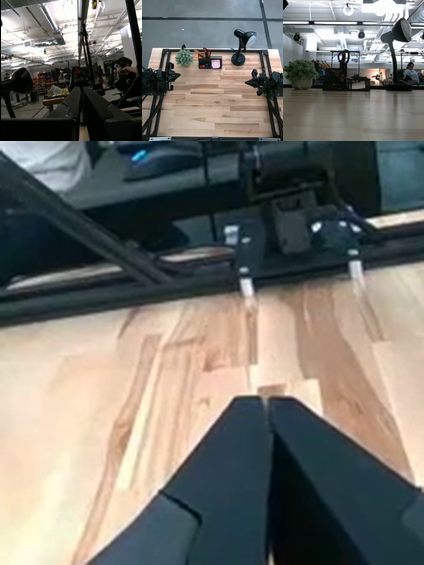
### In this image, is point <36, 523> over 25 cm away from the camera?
yep

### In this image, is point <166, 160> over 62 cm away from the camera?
yep

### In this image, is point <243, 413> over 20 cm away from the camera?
nope

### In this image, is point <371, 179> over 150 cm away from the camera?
nope

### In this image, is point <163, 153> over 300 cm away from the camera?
nope

